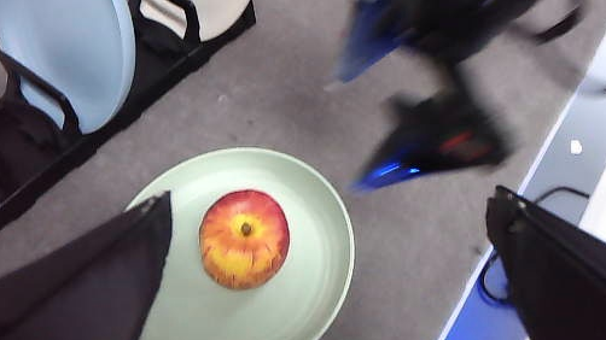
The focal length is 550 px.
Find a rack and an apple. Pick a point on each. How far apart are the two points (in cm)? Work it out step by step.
Rack: pixel (0, 160), depth ≈ 51.4 cm
Apple: pixel (244, 228), depth ≈ 41.6 cm
Offset across the image ≈ 24.6 cm
Depth offset = 51.4 - 41.6 = 9.8 cm
Total distance = sqrt(offset across the image^2 + depth offset^2) = sqrt(24.6^2 + 9.8^2) = 26.5 cm
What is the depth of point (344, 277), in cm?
43.4
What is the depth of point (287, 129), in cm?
54.6
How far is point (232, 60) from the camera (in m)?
0.610
